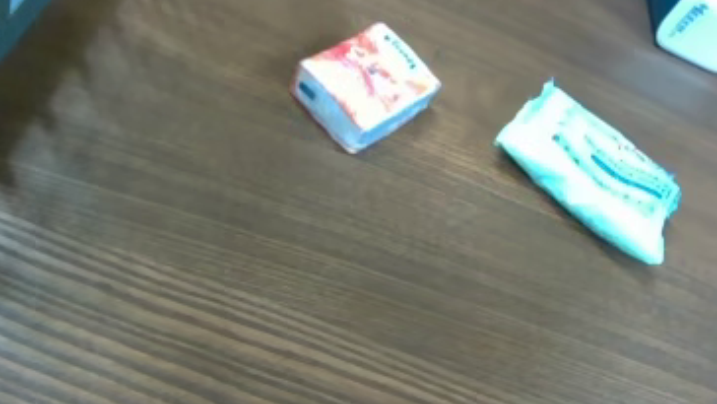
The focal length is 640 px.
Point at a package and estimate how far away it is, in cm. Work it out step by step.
Pixel: (580, 160)
Endpoints: (520, 112), (662, 227)
Span in the image = sqrt((662 - 520)^2 + (227 - 112)^2) = 183 px
Physical span ≈ 11.0 cm
Depth = focal length * physical span / span in the image = 640 * 11.0 / 183 = 38.5 cm
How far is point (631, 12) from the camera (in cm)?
55.2
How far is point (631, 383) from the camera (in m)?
0.36
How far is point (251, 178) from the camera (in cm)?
32.7
